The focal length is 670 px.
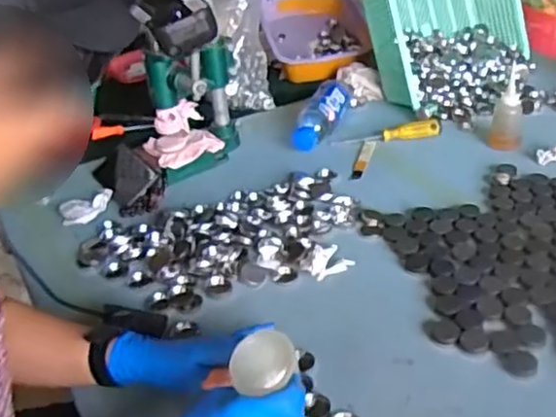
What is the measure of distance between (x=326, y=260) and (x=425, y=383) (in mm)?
244

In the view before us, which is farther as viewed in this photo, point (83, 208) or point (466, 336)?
point (83, 208)

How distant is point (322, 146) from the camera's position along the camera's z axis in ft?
3.885

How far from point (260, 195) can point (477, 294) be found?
1.290 ft

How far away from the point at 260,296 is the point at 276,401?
1.061 ft

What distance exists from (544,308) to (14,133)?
61.3 centimetres

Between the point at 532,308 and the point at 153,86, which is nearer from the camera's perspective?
the point at 532,308

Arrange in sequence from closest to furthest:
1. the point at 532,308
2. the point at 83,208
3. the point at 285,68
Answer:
the point at 532,308, the point at 83,208, the point at 285,68

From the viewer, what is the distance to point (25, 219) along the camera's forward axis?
3.601 ft

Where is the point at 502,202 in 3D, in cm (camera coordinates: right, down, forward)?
(34.5, -0.9, 98.9)

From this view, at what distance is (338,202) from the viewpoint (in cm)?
104.2

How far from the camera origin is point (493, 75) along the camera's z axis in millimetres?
1384

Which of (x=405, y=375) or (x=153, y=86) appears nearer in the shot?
(x=405, y=375)

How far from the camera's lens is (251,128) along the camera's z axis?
128.3 centimetres

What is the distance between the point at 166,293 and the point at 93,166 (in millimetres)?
418

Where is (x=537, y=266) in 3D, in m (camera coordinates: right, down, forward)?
(0.344, 0.078, 0.853)

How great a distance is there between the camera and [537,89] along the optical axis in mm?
1326

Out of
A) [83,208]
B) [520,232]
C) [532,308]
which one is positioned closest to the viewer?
[532,308]

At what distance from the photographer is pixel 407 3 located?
1.371 m

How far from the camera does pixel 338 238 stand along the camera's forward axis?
3.167 feet

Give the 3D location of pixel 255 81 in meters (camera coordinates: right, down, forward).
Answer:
(-0.043, -0.262, 1.366)

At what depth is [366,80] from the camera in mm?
1369

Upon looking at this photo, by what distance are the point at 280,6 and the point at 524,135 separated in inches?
28.31
